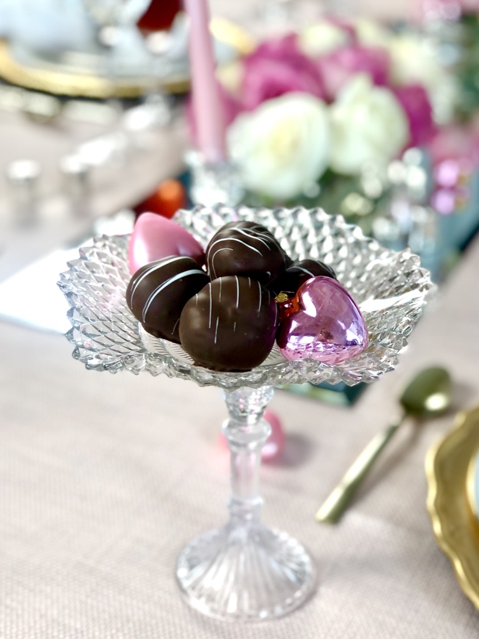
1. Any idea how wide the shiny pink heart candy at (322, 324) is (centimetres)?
Looks like 3.8 cm.
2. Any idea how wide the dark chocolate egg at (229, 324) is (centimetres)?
Looks like 4.3 cm.
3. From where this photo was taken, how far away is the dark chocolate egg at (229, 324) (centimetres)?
That's 47.2 cm.
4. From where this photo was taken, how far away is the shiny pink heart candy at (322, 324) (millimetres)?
Depth: 483 mm.
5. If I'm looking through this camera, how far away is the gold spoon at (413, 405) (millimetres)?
Around 661 mm.
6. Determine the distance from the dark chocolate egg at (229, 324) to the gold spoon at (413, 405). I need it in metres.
0.223 m
